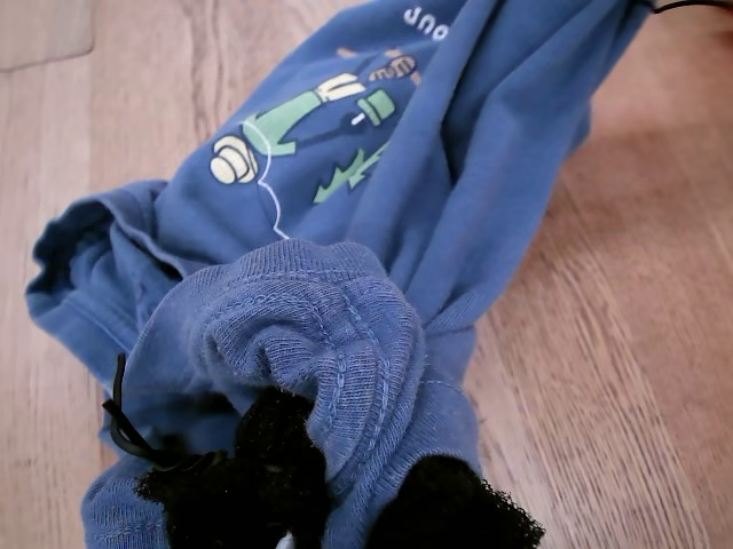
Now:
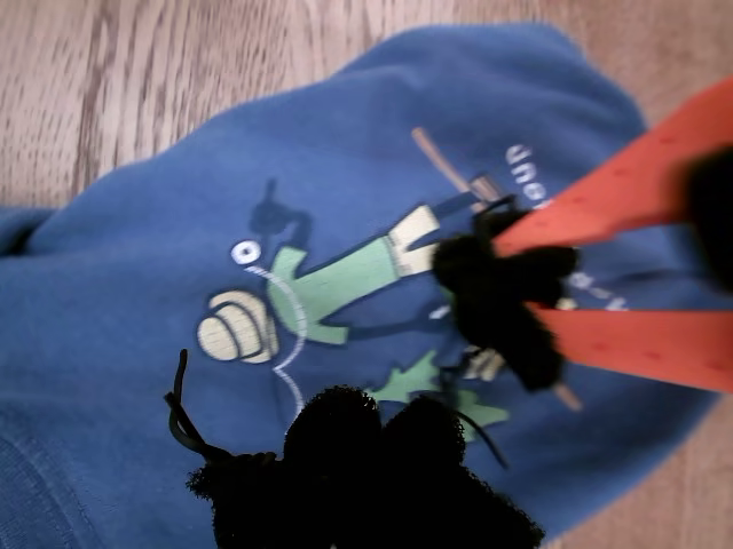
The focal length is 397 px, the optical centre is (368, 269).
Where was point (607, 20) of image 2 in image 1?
out of view
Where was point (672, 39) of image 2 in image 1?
out of view
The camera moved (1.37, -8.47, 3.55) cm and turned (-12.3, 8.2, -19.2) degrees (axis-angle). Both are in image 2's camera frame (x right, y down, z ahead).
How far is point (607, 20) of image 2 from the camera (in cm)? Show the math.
In image 1: out of view, so can't triangulate
Depth by eye ≈ 20.3 cm
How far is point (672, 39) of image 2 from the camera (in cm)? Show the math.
In image 1: out of view, so can't triangulate
Depth by eye ≈ 21.4 cm
